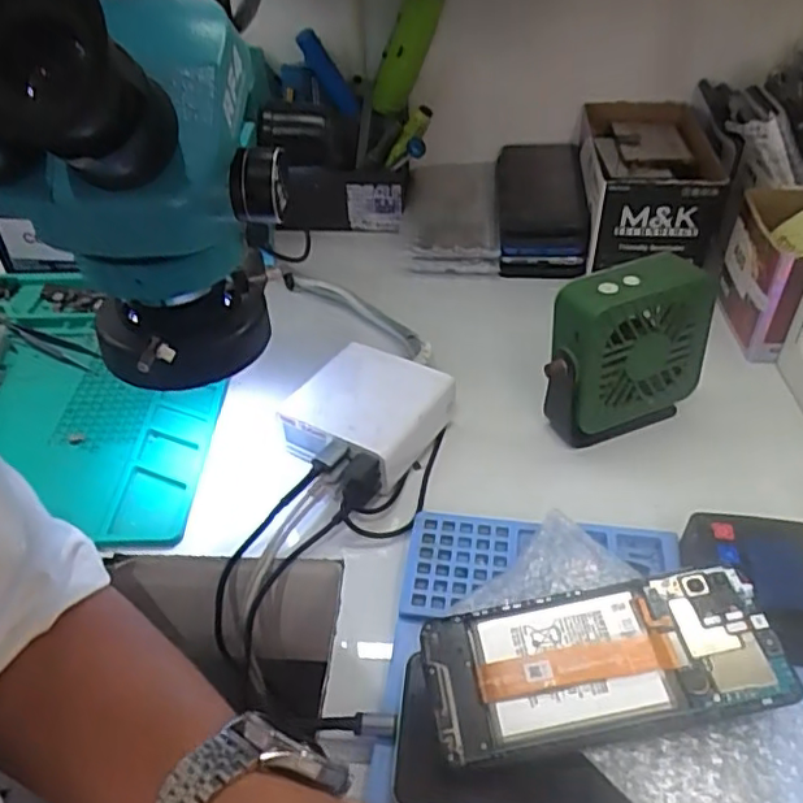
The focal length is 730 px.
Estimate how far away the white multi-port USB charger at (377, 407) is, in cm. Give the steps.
Edges: (297, 388), (433, 441)
True span ≈ 9.7 cm
Span in the image = √((433 − 297)² + (441 − 388)²) = 146 px
Distance = focal length × true span ÷ span in the image = 730 × 9.7 ÷ 146 = 48.5 cm
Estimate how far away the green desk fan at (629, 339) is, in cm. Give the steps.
Edges: (629, 261), (629, 432)
True span ≈ 11.1 cm
Span in the image = 432 − 261 = 171 px
Distance = focal length × true span ÷ span in the image = 730 × 11.1 ÷ 171 = 47.4 cm
